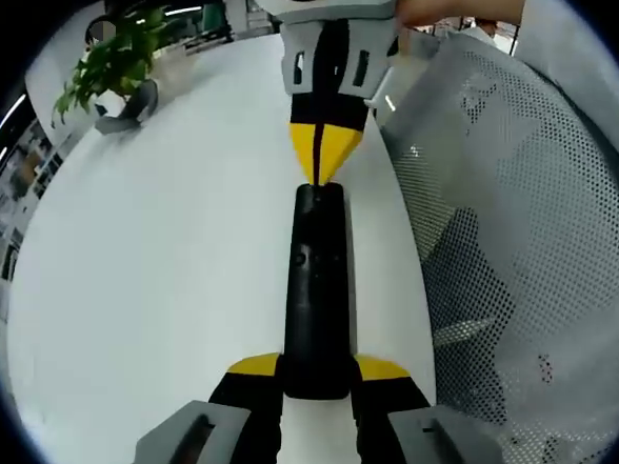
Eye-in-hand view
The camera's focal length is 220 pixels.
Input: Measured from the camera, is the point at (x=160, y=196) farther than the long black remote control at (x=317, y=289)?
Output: yes
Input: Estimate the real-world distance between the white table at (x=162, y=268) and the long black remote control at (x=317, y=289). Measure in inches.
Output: approximately 5.5 in
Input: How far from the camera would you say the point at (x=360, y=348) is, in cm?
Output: approximately 12.3 cm
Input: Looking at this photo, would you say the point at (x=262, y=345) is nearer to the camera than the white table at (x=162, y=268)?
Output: yes
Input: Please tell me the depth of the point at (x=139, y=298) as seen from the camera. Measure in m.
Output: approximately 0.149 m
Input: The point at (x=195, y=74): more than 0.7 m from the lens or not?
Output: no
